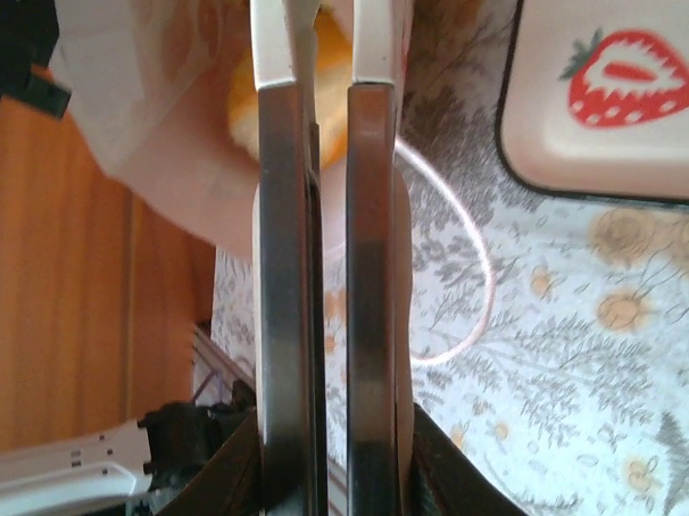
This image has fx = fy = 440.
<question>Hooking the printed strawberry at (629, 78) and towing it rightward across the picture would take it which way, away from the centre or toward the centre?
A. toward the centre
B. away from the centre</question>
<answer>B</answer>
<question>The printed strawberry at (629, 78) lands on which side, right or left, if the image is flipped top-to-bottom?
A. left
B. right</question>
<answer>B</answer>
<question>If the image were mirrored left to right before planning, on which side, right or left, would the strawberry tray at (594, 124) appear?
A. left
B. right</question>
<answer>A</answer>
